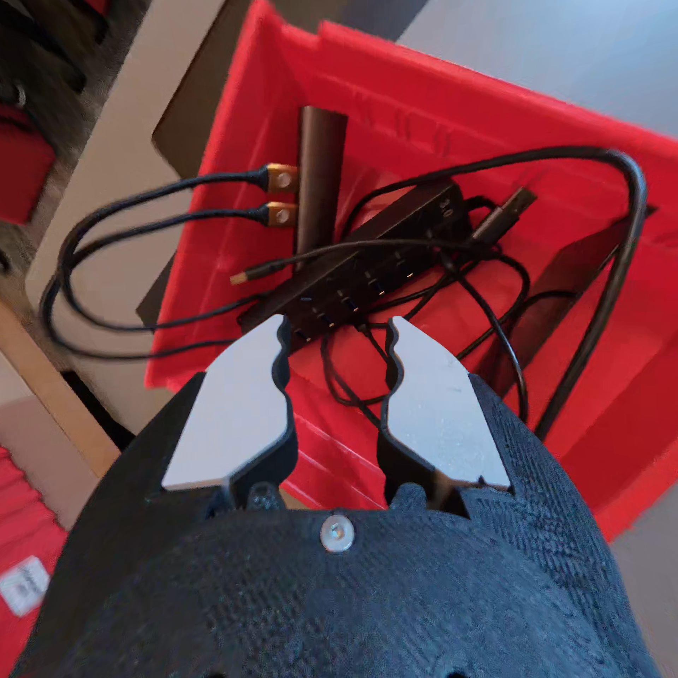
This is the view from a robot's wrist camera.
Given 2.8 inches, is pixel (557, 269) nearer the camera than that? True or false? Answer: False.
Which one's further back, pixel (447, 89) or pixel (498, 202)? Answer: pixel (498, 202)
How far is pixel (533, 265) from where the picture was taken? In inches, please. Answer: 7.6
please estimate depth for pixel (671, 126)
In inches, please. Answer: 6.5
